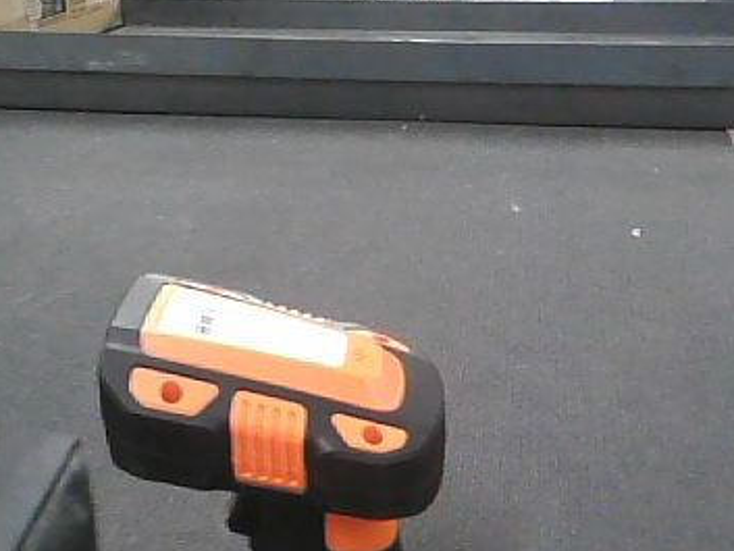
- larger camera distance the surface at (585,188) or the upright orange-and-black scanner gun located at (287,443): The surface at (585,188).
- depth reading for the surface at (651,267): 0.695 meters.
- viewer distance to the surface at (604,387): 0.579 meters.
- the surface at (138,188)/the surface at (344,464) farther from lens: The surface at (138,188).
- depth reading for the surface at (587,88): 0.909 meters.
